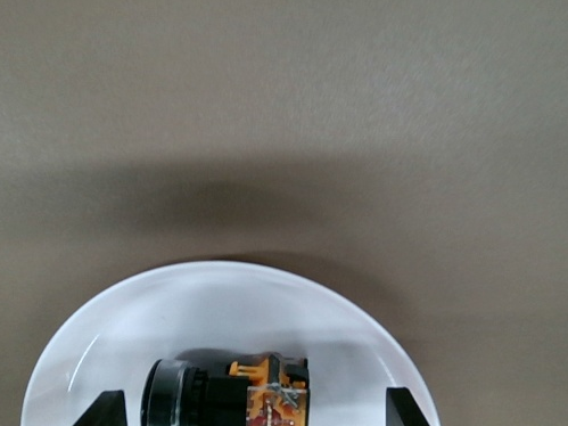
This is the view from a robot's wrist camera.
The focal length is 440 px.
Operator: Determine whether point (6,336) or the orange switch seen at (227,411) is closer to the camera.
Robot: the orange switch seen at (227,411)
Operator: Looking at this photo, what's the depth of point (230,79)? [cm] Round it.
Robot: 18 centimetres
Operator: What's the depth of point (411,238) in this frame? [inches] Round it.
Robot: 7 inches
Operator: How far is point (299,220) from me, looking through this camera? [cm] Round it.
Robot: 19 centimetres
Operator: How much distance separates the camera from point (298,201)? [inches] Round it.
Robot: 7 inches
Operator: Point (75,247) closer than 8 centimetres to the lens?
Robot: no
